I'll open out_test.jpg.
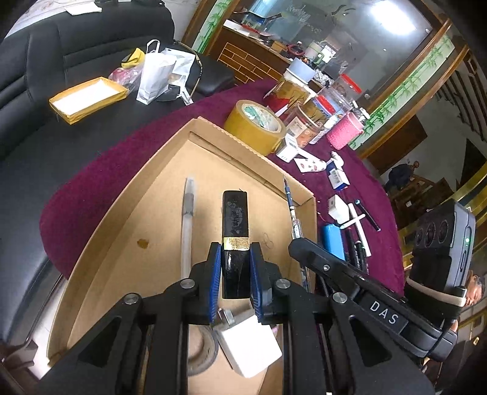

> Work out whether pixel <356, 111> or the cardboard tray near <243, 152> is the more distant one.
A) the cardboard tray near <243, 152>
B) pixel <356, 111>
B
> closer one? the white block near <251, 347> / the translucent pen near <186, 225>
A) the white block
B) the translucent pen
A
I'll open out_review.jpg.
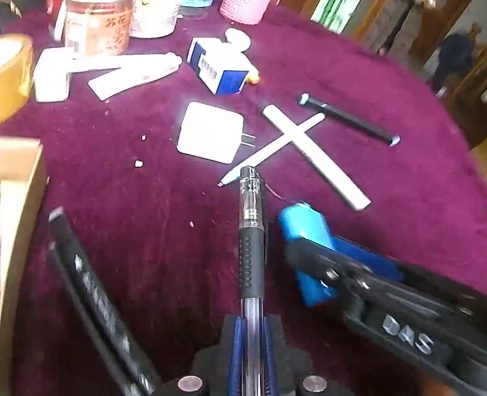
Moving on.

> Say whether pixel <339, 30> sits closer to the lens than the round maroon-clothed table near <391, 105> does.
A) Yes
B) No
B
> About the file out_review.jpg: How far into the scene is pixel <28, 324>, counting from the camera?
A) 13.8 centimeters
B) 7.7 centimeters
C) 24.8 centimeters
A
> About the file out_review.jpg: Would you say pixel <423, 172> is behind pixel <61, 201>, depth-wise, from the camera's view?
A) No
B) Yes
B
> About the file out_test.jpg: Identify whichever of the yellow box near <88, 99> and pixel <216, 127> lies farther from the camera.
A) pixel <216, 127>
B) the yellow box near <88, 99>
B
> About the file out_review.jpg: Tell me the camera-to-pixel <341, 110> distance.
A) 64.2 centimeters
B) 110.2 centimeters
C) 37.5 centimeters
C
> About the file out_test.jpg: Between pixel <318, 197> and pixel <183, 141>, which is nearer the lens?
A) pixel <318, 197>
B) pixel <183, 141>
B
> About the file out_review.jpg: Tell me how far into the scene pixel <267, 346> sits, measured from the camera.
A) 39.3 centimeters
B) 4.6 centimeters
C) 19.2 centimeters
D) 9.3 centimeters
D
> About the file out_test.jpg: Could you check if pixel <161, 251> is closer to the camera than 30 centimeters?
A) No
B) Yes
B
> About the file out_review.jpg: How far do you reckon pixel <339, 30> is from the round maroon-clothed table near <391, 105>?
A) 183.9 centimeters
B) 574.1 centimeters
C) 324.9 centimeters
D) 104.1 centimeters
D
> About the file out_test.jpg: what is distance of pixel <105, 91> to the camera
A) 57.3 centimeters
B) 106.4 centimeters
A
